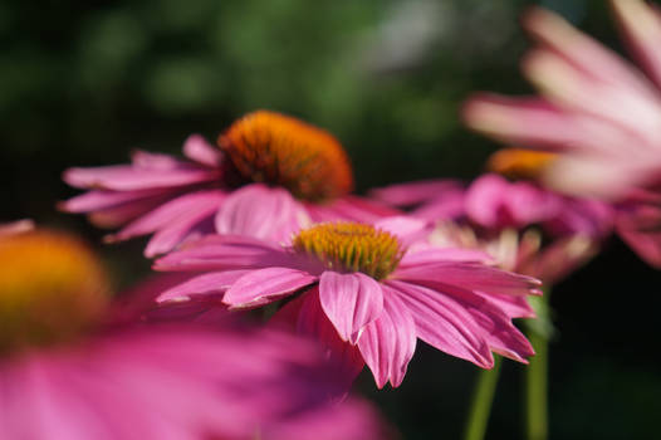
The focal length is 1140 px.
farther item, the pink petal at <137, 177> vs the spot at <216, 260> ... the pink petal at <137, 177>
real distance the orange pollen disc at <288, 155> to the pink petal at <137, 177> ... 1.5 inches
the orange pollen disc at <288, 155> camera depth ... 10.9 inches
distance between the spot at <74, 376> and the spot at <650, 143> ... 3.9 inches
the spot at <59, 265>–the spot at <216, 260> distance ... 1.5 inches
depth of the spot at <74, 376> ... 6.3 inches
